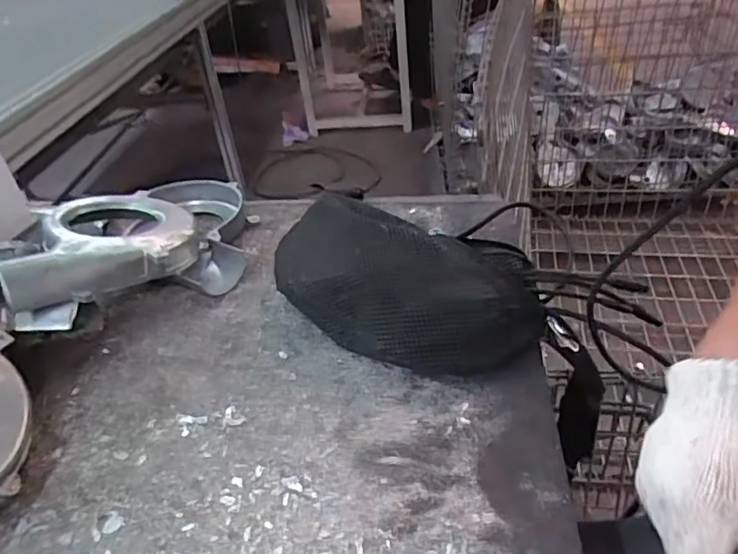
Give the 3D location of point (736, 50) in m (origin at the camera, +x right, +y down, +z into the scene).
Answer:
(1.058, -0.649, 1.582)

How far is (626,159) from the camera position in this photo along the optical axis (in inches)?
64.32

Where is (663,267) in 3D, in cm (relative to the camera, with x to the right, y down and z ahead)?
(81.7, -2.6, 153.1)

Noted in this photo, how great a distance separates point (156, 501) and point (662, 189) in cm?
165.6

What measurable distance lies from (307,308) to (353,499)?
18.0cm

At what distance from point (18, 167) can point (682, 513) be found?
279.2cm

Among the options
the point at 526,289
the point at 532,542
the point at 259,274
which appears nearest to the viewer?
the point at 532,542

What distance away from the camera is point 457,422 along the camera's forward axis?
0.421 meters

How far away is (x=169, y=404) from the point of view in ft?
1.520

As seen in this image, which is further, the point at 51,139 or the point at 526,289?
the point at 51,139

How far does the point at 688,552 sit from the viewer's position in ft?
0.813

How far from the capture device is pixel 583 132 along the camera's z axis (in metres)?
1.667

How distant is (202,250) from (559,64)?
1.391 metres

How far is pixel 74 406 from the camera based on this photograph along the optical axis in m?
0.472

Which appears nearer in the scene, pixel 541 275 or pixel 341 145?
pixel 541 275

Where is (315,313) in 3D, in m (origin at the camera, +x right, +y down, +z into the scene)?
(-0.046, 0.032, 0.504)

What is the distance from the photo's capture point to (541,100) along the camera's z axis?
162.5cm

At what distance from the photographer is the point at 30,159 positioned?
2484mm

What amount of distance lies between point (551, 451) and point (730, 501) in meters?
0.158

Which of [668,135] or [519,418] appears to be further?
[668,135]

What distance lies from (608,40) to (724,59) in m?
0.331

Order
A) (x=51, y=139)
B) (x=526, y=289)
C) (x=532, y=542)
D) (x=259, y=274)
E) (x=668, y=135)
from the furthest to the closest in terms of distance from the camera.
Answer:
(x=51, y=139) > (x=668, y=135) > (x=259, y=274) > (x=526, y=289) > (x=532, y=542)

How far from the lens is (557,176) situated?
1675mm
